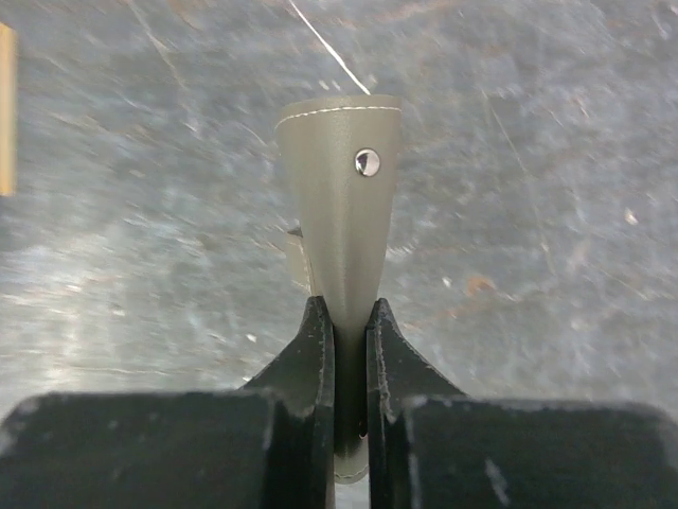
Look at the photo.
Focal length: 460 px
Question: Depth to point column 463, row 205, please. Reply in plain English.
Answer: Point column 463, row 205 has a depth from the camera of 28.5 centimeters.

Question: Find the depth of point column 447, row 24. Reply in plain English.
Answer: Point column 447, row 24 lies at roughly 27.8 centimeters from the camera.

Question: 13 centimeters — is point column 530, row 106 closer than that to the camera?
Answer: No

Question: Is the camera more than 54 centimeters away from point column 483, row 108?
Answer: No

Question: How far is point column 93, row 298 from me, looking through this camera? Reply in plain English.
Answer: Point column 93, row 298 sits 25.0 centimeters from the camera.

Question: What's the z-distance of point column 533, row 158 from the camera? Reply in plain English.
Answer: In camera coordinates, point column 533, row 158 has a depth of 29.3 centimeters.

